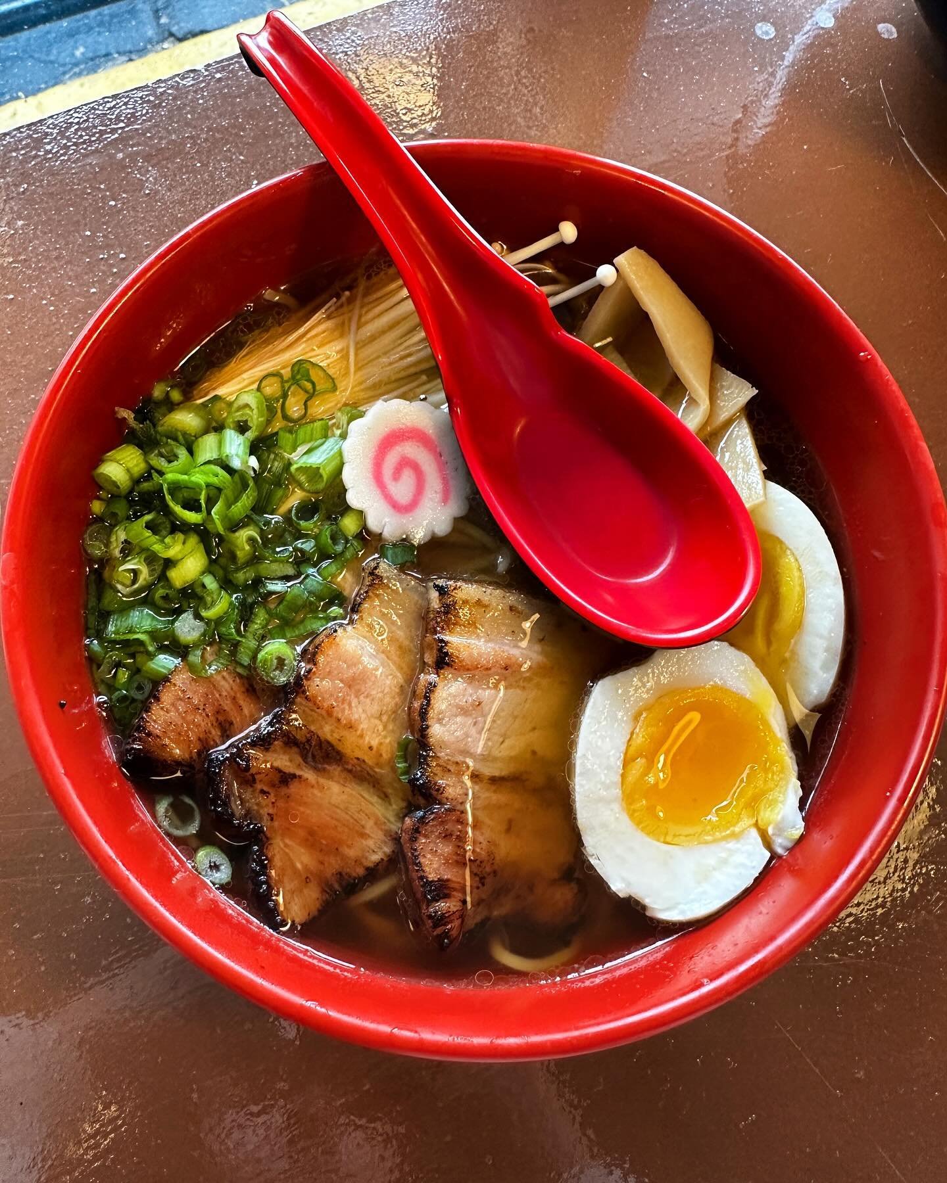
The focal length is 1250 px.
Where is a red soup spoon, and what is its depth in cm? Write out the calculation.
Location: (536, 395)
Edge pixels: (266, 22), (711, 637)
Apparent size = sqrt((711 - 266)^2 + (637 - 22)^2) = 759 px
Real size: about 16.4 cm
Depth = focal length * real size / apparent size = 1250 * 16.4 / 759 = 27.0 cm
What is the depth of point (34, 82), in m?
0.32
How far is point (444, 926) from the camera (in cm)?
25.7
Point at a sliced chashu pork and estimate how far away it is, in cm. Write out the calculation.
Location: (331, 755)
Edge pixels: (275, 922), (396, 570)
Apparent size = sqrt((396 - 275)^2 + (922 - 570)^2) = 372 px
Real size: about 7.9 cm
Depth = focal length * real size / apparent size = 1250 * 7.9 / 372 = 26.5 cm
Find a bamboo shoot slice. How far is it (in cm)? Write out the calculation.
Location: (674, 324)
Edge pixels: (633, 246), (709, 412)
Apparent size = sqrt((709 - 633)^2 + (412 - 246)^2) = 183 px
Real size: about 4.0 cm
Depth = focal length * real size / apparent size = 1250 * 4.0 / 183 = 27.3 cm
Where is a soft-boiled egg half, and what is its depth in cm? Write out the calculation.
Location: (686, 781)
Edge pixels: (676, 921), (695, 649)
Apparent size = sqrt((695 - 676)^2 + (921 - 649)^2) = 273 px
Real size: about 5.7 cm
Depth = focal length * real size / apparent size = 1250 * 5.7 / 273 = 26.1 cm
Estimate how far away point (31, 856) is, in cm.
27.5
